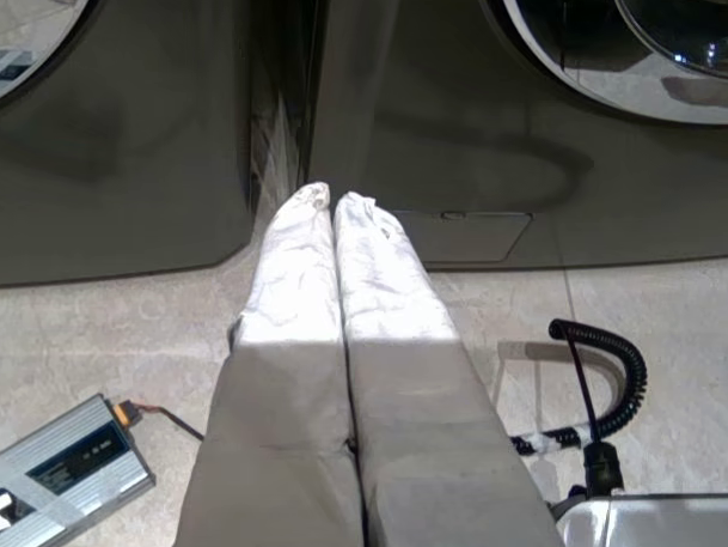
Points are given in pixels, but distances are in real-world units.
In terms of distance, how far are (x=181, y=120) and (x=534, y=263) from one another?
459mm

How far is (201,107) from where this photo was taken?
61.3 cm

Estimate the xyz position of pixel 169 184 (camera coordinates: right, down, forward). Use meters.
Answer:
(-0.178, -0.081, 0.698)

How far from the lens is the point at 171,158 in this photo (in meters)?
0.663

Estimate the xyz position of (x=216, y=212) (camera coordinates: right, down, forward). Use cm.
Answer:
(-14.7, -6.1, 76.6)

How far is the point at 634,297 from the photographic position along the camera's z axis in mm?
944

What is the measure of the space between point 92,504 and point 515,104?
1.700 feet

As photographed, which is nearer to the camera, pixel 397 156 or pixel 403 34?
pixel 403 34

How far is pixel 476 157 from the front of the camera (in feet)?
2.275

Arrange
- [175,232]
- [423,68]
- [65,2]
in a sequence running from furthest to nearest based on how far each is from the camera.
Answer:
1. [175,232]
2. [423,68]
3. [65,2]

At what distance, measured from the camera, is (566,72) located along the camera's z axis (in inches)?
23.03

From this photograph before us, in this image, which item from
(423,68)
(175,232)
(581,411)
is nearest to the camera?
(423,68)

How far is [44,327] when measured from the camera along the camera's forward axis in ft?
2.711

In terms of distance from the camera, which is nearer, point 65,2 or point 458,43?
point 65,2

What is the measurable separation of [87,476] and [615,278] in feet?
2.042

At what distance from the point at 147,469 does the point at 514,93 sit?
0.478 meters

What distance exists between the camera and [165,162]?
0.665 m

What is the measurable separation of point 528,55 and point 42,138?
37.6 centimetres

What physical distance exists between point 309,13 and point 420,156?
16.2 centimetres

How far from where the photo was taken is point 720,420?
893mm

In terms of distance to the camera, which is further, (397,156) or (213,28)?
(397,156)

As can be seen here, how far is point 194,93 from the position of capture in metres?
0.595

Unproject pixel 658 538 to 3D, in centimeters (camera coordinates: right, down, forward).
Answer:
(20.4, 18.6, 58.5)
